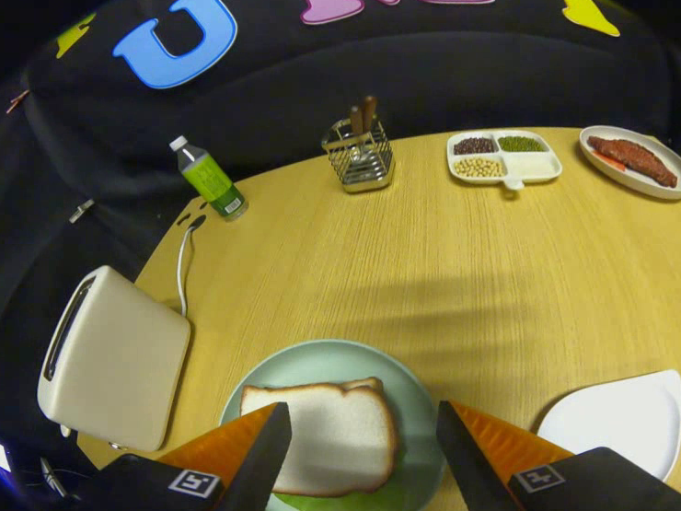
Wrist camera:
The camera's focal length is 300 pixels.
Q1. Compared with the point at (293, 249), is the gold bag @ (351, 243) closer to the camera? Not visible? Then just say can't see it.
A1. can't see it

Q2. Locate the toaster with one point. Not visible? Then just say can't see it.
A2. (115, 358)

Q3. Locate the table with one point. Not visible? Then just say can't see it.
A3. (487, 272)

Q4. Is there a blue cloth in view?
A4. nope

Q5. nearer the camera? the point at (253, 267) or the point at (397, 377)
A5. the point at (397, 377)

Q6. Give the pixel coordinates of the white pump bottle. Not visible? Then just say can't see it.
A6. can't see it

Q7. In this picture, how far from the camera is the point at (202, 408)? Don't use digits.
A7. twenty-nine centimetres

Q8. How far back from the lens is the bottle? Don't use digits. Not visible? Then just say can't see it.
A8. fifty-two centimetres

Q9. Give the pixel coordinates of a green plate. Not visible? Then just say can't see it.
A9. (321, 368)

